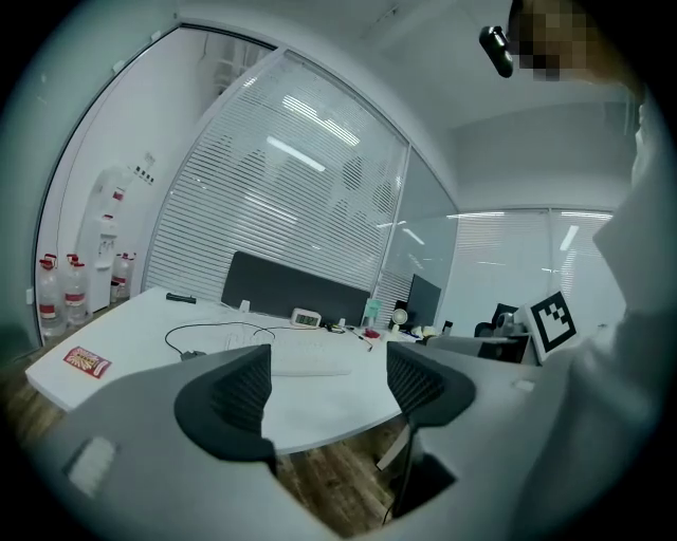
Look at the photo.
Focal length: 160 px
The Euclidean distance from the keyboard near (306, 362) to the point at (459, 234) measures 2.32 m.
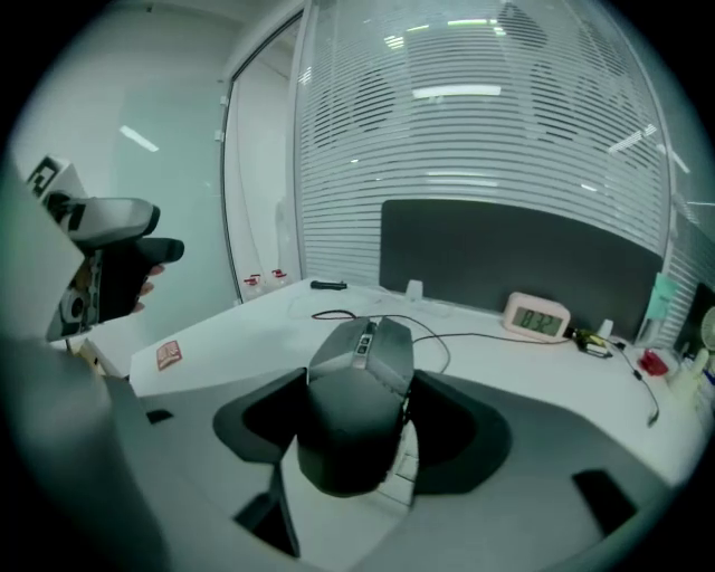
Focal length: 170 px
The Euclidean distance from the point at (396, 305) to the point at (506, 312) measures 0.25 m.
